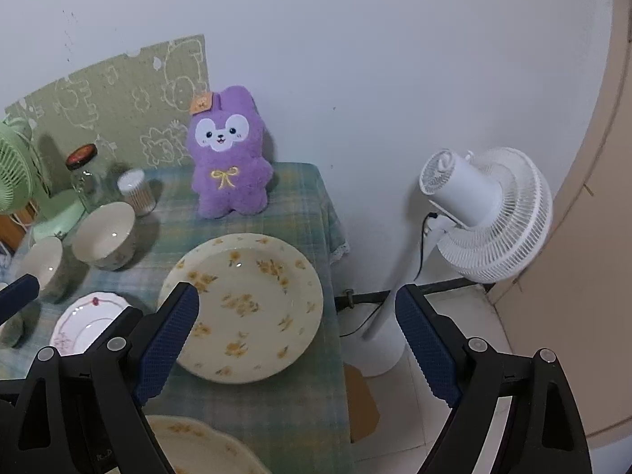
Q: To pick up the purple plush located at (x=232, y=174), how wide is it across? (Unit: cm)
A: approximately 11.7 cm
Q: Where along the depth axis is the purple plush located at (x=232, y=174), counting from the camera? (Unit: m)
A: approximately 0.421 m
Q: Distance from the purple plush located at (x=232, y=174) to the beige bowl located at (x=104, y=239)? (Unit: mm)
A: approximately 246 mm
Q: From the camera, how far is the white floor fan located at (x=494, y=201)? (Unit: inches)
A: approximately 16.2 in
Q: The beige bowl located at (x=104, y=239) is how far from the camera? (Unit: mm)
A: approximately 381 mm
